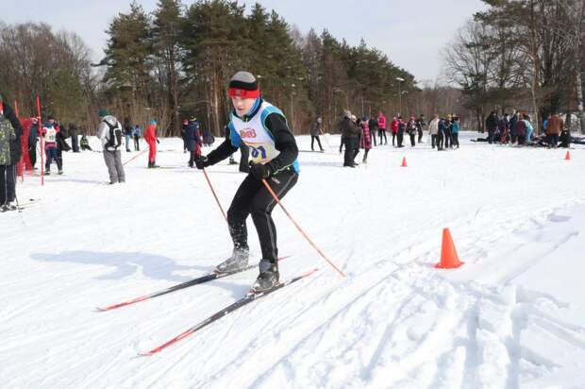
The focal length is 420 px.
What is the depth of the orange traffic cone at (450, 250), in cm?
401.2
